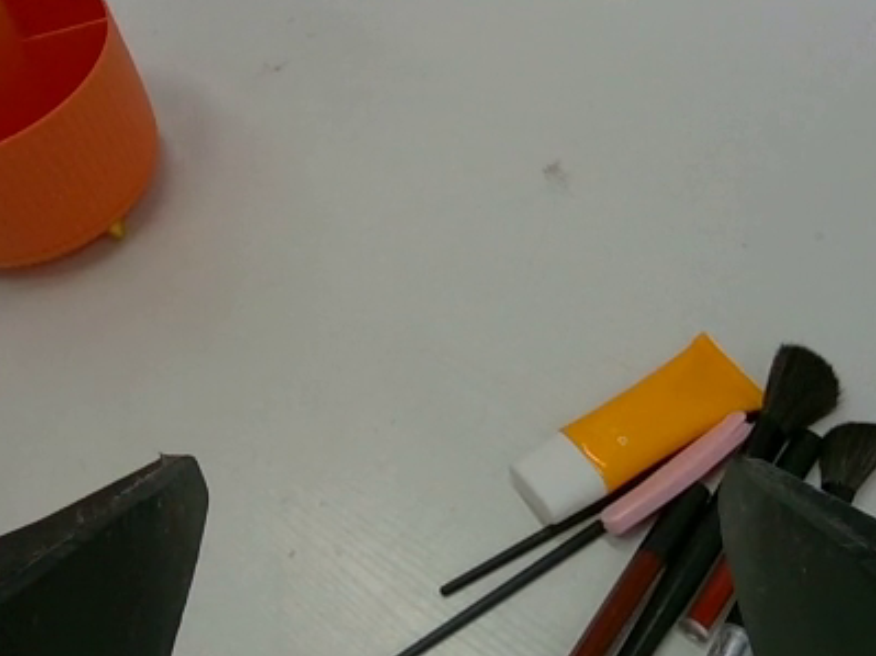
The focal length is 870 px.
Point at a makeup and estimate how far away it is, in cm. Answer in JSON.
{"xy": [686, 396], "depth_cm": 37.9}
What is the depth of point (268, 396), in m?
0.409
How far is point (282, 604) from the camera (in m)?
0.356
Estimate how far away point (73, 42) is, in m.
0.426
